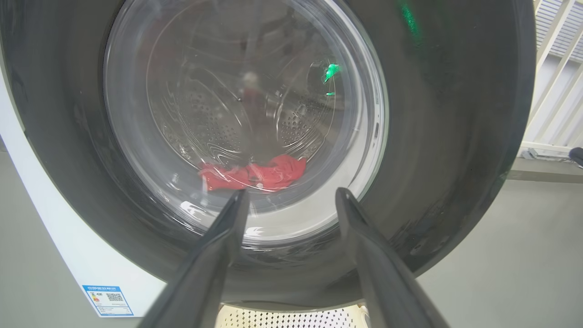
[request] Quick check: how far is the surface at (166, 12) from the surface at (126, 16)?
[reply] About 3.9 centimeters, straight-line.
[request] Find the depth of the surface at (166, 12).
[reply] Somewhere near 23.0 centimeters.
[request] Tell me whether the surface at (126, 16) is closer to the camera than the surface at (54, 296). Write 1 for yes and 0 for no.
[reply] 1
